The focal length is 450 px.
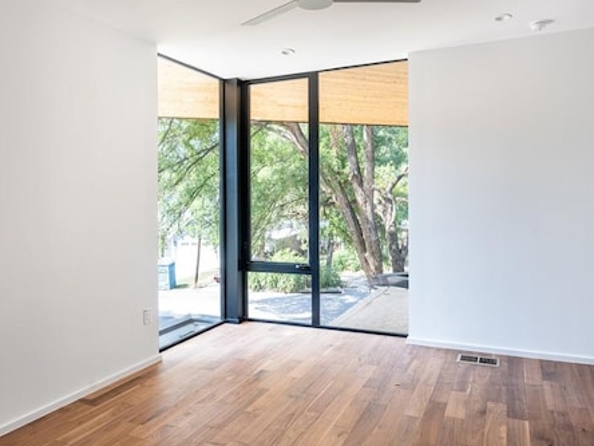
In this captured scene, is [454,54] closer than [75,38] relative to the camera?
No

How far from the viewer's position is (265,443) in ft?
8.11

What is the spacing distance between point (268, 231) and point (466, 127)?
2283 mm

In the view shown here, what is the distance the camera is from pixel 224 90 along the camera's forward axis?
485 cm

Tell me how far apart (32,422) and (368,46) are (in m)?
3.54

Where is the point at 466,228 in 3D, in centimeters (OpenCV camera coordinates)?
(145, 4, 374)

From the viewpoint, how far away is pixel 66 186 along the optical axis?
3.06 m

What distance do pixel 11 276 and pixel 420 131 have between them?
3.17 m

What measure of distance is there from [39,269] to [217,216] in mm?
2106

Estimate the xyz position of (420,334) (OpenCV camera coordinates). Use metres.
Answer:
(1.11, 0.99, 3.98)

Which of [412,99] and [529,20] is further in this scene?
[412,99]

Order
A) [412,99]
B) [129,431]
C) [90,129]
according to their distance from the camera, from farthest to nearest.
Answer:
1. [412,99]
2. [90,129]
3. [129,431]

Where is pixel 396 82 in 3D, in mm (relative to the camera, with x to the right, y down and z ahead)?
(967, -1358, 4223)

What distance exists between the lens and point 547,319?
351cm

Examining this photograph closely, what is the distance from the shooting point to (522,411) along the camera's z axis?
270 cm

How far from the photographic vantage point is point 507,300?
3.63 metres

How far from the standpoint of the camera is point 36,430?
2.76 metres

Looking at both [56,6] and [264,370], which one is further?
[264,370]

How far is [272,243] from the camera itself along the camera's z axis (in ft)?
15.9

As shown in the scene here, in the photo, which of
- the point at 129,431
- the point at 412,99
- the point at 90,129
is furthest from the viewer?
the point at 412,99

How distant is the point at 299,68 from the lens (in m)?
4.42

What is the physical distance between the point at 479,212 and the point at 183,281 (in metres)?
2.81

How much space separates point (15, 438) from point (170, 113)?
8.99 ft
